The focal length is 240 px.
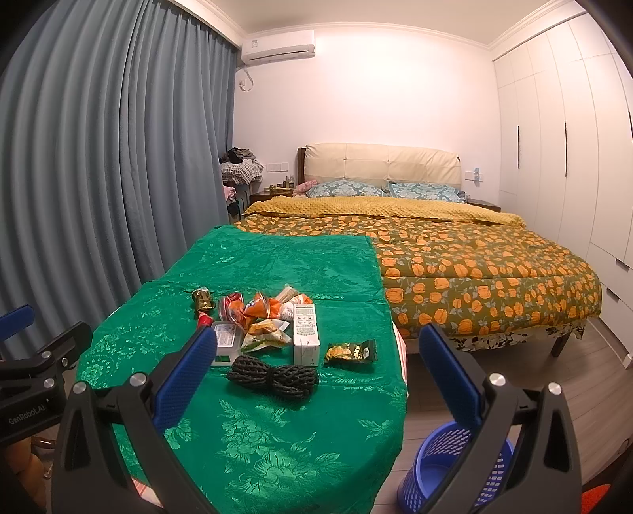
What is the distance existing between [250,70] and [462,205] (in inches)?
107.38

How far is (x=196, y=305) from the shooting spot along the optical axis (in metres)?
0.488

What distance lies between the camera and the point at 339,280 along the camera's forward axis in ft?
2.095

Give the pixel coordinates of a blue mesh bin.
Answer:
(443, 469)

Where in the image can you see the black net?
[273, 376]

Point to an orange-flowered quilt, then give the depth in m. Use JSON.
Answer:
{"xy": [475, 277], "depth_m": 0.649}

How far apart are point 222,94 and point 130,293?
2.228m

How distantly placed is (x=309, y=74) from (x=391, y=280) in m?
2.588

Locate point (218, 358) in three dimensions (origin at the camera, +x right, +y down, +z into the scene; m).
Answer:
(-0.156, 0.155, 0.343)

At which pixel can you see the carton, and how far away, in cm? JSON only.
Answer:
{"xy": [306, 334], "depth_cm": 36.6}

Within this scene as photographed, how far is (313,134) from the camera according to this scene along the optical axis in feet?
7.836

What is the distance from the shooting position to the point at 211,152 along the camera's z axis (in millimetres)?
1893

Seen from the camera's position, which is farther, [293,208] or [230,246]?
[293,208]

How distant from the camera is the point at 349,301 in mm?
540

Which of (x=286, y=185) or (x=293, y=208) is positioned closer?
(x=293, y=208)

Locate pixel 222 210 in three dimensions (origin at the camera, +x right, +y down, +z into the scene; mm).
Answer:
(-862, -466, 2096)

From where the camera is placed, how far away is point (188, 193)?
1.708 meters

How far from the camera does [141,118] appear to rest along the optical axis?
3.644 feet

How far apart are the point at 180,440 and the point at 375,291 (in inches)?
20.27

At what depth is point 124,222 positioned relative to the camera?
1144 millimetres

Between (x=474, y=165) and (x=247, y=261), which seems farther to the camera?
(x=474, y=165)
